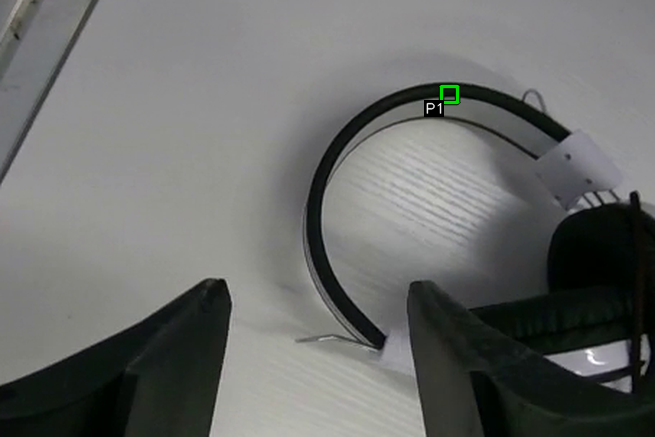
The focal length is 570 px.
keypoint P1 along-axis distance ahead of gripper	0.149 m
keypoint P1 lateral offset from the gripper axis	0.062 m to the right
